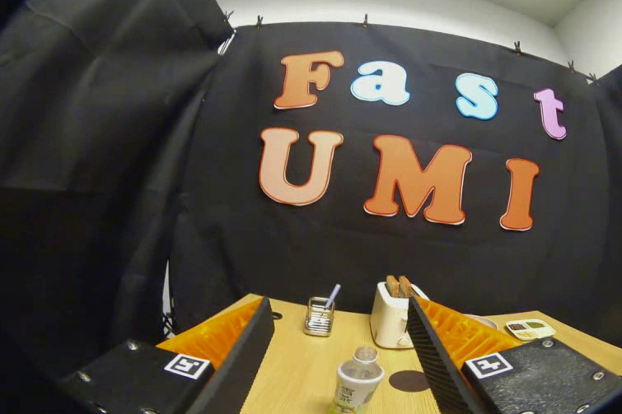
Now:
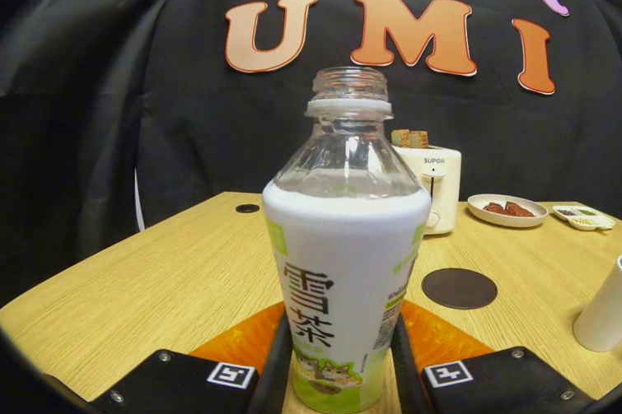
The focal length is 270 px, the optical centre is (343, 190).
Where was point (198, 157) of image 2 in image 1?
[226, 260]
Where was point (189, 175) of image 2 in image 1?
[216, 270]
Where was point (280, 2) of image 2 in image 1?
[310, 136]
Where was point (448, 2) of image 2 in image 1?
[453, 150]
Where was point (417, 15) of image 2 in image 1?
[423, 165]
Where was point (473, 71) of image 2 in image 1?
[461, 220]
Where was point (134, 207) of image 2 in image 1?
[162, 286]
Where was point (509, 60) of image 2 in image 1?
[496, 203]
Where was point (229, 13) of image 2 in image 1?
[264, 133]
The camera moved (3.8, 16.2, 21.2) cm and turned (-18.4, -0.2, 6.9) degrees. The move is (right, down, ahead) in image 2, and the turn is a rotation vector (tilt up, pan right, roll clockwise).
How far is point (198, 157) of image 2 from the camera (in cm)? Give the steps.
Same point in image 1: (226, 260)
Lens distortion: too large to triangulate
Depth: about 73.5 cm
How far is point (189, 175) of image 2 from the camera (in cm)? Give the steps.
Same point in image 1: (216, 270)
Lens distortion: too large to triangulate
Depth: about 74.5 cm
